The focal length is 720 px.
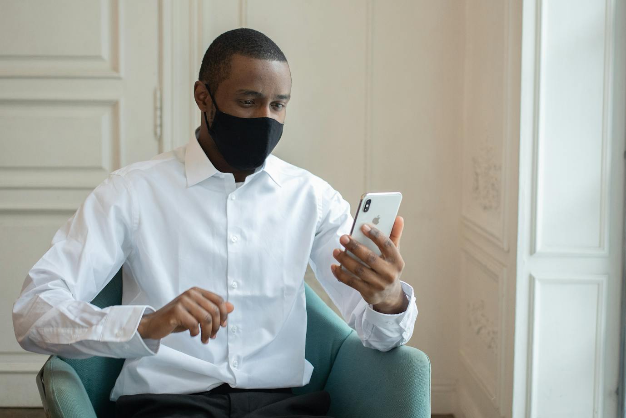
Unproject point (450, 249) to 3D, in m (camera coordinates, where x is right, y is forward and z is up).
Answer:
(0.57, 2.97, -0.17)

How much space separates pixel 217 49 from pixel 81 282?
584mm

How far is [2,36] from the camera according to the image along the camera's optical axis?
9.54 feet

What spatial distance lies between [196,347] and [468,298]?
1.53 meters

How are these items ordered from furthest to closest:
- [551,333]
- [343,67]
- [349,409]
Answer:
[343,67] → [551,333] → [349,409]

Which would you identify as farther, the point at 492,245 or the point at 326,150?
the point at 326,150

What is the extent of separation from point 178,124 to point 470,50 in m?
1.20

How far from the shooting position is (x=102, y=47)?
9.57 ft

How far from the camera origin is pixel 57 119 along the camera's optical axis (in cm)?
294

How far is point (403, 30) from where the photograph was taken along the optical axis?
2872 mm

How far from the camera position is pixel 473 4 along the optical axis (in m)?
2.74

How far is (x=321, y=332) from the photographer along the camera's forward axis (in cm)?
177

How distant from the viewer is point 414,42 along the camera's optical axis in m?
2.88

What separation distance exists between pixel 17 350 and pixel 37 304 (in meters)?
1.85

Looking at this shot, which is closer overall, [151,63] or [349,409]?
[349,409]

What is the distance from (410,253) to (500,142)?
0.75m

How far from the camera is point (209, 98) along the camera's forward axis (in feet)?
5.39

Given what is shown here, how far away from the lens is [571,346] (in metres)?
2.26

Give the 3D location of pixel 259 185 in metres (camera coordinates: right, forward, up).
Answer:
(-0.12, 1.68, 0.06)

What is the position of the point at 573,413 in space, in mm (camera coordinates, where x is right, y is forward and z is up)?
(831, 2279, -651)

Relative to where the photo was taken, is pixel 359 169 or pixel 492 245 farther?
pixel 359 169

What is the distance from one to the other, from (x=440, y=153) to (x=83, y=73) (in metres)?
1.47

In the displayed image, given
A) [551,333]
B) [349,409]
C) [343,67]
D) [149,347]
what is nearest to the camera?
[149,347]
